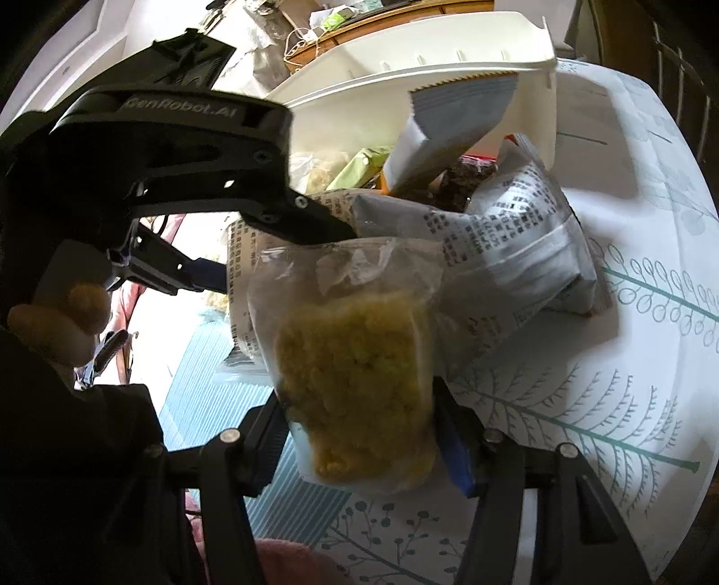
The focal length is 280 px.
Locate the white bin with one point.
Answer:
(450, 58)

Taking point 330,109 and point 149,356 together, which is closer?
point 330,109

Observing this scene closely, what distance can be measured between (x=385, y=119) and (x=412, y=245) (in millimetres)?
124

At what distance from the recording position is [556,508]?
4.4 cm

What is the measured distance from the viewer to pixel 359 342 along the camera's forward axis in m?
0.09

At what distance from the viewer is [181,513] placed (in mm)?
52

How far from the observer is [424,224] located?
97mm

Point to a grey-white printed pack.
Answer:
(530, 238)

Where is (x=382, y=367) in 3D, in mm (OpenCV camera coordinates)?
(7, 19, 87)

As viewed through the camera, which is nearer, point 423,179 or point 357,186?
point 423,179

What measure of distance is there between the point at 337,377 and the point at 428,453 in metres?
0.05

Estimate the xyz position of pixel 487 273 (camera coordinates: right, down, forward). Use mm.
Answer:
(44, -12, 88)

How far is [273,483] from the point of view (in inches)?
5.76

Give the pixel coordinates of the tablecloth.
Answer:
(606, 405)

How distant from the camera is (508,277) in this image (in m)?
0.09

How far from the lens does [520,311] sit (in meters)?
0.09

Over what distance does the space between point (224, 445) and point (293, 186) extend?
17.8 cm

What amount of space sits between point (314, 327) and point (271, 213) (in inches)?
1.75

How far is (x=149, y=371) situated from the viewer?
0.29m

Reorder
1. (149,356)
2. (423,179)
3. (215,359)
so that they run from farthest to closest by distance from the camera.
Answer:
(149,356) → (215,359) → (423,179)
